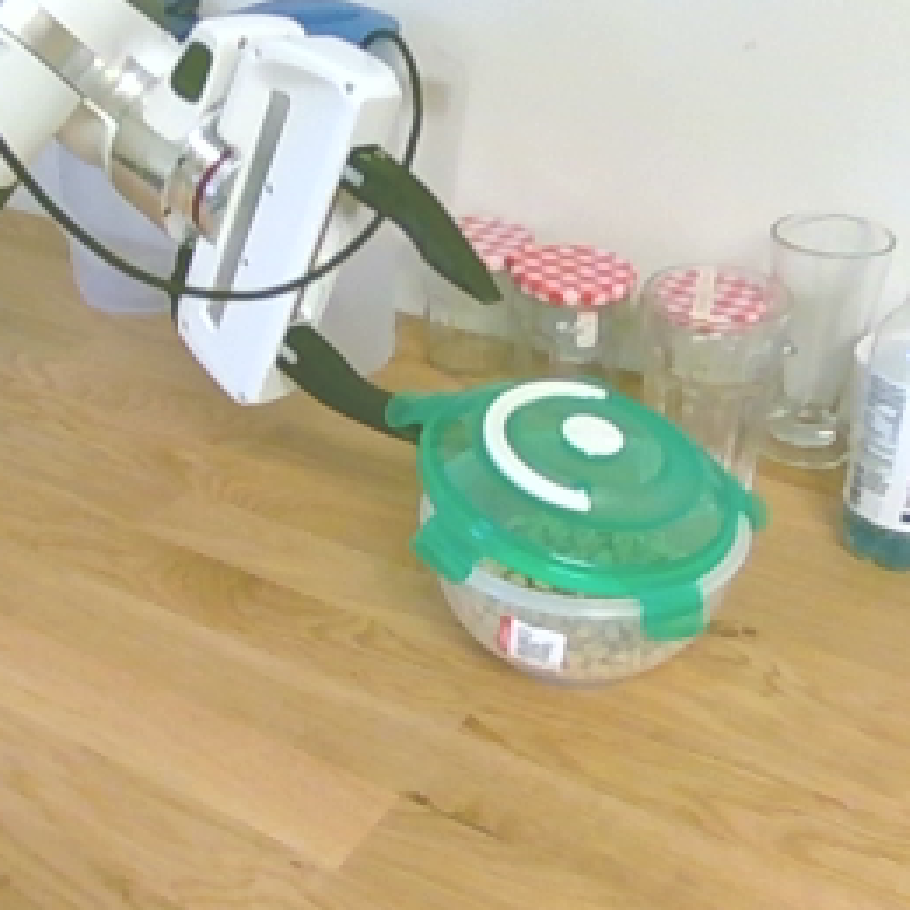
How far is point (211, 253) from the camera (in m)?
0.74
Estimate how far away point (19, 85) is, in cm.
66.4
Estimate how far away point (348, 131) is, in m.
0.66
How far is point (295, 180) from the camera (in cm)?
68.9
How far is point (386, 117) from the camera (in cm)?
67.7
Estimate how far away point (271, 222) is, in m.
0.71
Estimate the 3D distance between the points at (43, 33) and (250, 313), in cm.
17.4
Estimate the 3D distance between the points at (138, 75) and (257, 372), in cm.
16.9
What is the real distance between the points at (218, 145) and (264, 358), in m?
0.12
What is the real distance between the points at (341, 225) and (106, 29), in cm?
15.1
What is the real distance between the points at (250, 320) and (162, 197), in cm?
7.9
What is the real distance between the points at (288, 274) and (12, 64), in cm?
16.8
